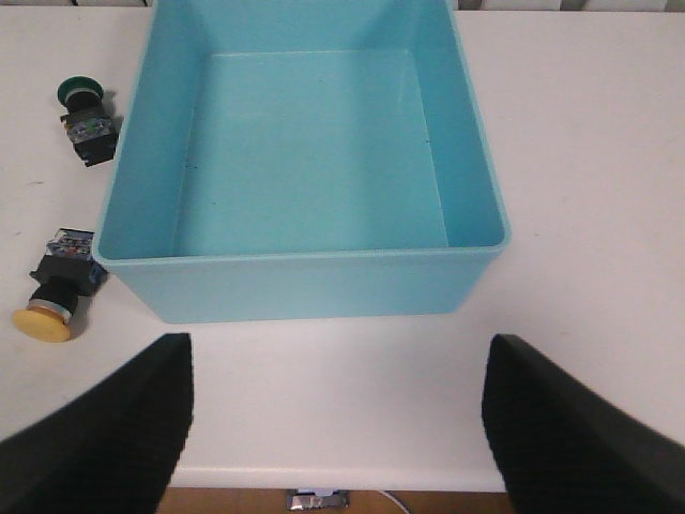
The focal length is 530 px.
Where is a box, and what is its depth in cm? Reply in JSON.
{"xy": [303, 166], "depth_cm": 46.3}
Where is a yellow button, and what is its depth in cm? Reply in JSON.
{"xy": [41, 323], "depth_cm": 36.2}
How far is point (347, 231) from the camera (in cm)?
42.7
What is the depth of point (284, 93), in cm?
51.2
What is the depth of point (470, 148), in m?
0.361
